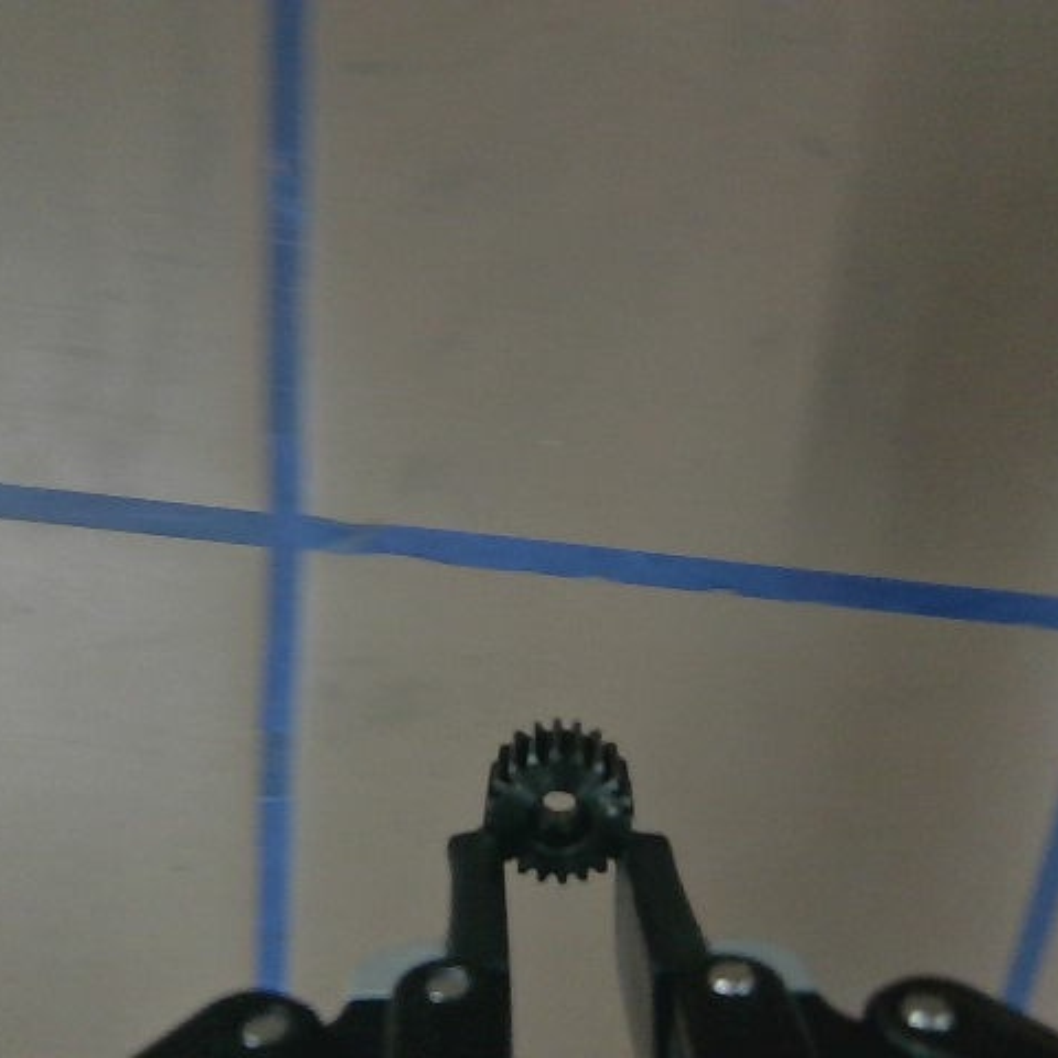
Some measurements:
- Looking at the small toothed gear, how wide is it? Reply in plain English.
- The true width of the small toothed gear is 2.2 centimetres.
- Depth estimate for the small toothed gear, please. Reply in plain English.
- The camera is separated from the small toothed gear by 16.1 centimetres.
